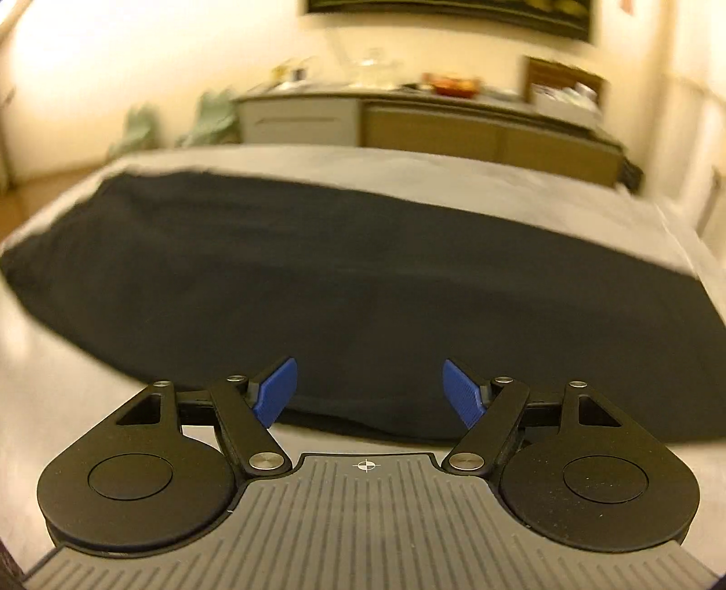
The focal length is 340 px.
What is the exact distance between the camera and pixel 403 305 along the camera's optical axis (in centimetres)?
26.3

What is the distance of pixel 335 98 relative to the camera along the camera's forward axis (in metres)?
1.275

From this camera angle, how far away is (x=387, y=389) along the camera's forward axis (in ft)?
0.678

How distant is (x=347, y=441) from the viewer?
0.182 meters

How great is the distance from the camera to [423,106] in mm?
1215

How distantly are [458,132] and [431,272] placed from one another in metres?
1.142

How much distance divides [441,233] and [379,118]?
3.690ft

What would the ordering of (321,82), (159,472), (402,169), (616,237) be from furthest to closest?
(321,82), (402,169), (616,237), (159,472)

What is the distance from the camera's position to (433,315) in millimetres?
255

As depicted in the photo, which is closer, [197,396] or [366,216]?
[197,396]

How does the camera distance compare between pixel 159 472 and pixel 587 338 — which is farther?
pixel 587 338

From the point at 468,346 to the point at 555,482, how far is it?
18.9cm

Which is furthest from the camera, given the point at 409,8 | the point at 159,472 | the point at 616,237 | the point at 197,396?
the point at 409,8

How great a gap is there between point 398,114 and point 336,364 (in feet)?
4.190

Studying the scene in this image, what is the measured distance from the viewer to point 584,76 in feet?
3.660

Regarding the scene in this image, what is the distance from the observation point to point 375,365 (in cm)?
22.1

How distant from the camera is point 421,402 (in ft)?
0.652

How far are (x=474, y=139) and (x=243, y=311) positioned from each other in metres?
1.249

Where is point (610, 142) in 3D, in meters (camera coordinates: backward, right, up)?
(-1.069, 1.019, 0.645)

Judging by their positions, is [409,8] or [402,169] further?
[409,8]

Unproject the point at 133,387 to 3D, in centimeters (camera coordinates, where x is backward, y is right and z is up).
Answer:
(-19.8, -17.6, -6.9)

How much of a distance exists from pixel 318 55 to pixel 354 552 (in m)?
1.894

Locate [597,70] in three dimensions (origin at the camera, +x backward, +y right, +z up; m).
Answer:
(-1.086, 1.099, 1.087)
